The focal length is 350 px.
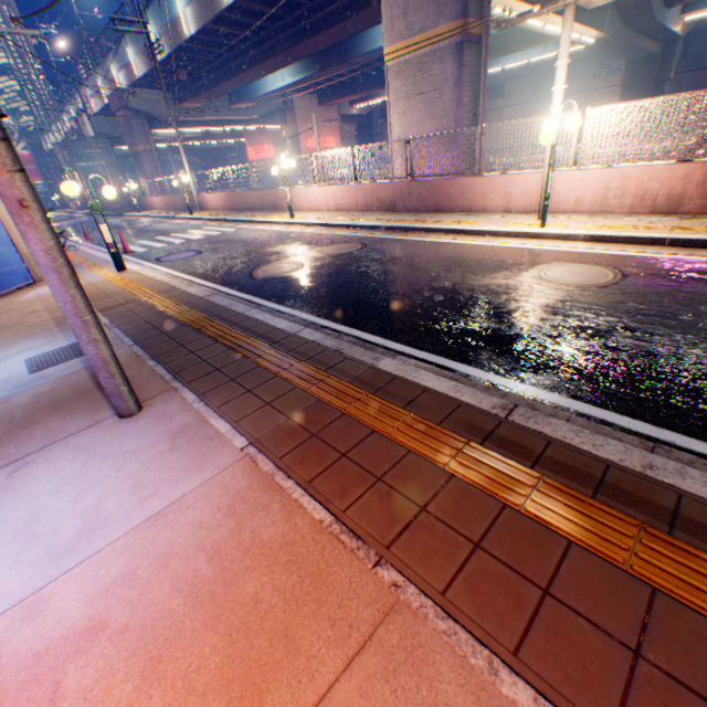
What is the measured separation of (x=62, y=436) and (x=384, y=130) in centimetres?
6943

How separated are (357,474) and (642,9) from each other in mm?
30826

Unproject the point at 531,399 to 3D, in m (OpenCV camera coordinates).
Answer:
(1.61, 0.41, 3.20)

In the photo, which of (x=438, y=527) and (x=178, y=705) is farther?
(x=438, y=527)

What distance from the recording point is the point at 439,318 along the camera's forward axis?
16.3ft

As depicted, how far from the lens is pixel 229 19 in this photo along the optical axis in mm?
19141

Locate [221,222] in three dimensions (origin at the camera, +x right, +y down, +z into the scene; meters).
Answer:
(-6.89, -6.83, 18.45)

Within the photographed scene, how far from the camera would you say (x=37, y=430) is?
328 centimetres

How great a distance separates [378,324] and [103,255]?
456 inches

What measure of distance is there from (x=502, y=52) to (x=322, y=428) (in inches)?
1411

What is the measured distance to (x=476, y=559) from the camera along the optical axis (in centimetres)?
181

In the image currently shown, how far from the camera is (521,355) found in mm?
3875

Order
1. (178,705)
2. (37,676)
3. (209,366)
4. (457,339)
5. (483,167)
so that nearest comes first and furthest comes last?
(178,705), (37,676), (209,366), (457,339), (483,167)

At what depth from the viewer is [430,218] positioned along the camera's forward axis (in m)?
11.2

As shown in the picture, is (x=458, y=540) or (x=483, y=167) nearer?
(x=458, y=540)

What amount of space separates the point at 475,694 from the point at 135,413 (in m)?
3.26

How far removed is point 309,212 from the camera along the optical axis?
1602cm

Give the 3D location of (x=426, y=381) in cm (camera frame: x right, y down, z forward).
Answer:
(68, 26, 326)

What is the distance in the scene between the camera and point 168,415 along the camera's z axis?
3.25 metres

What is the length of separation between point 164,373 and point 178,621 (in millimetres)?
2811

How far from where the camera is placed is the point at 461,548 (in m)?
1.87

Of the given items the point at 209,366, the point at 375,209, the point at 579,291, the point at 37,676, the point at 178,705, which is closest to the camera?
the point at 178,705

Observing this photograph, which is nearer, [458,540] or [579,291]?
[458,540]
